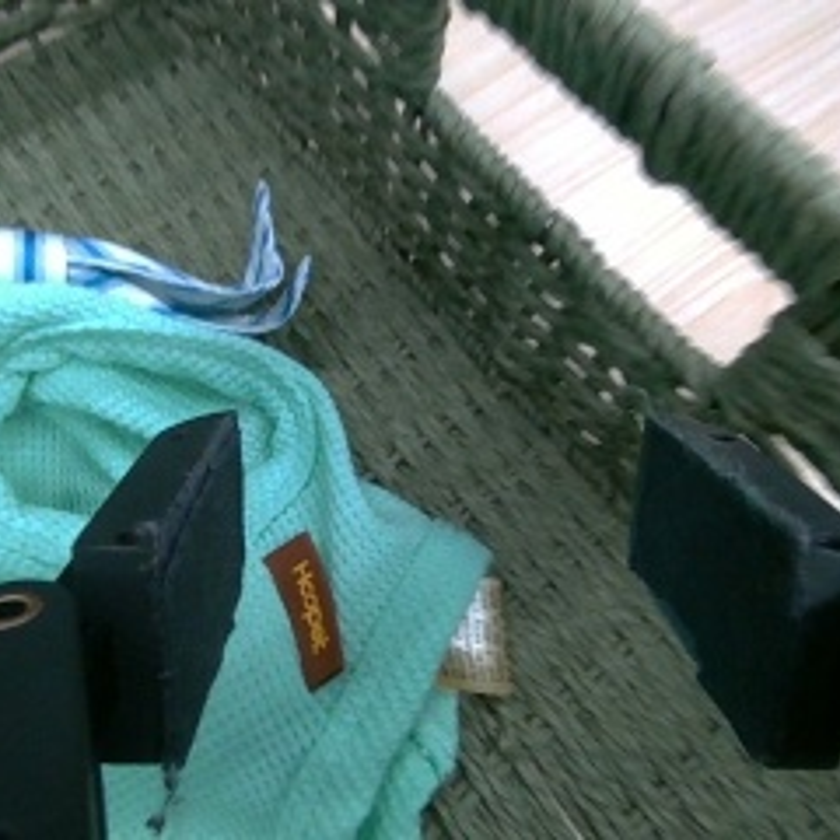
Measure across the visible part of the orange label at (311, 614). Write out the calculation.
True span ≈ 3.0 cm
Edges: (288, 545), (332, 678)
Span in the image = sqrt((332 - 288)^2 + (678 - 545)^2) = 140 px
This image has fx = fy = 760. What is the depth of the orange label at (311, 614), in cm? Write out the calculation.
Distance from the camera = focal length * true span / span in the image = 760 * 3.0 / 140 = 16.3 cm
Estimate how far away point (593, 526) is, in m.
0.20
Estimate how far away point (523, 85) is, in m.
0.26
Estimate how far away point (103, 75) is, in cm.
25.1
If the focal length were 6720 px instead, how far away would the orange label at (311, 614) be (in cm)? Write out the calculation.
Distance from the camera = focal length * true span / span in the image = 6720 * 3.0 / 140 = 144.0 cm
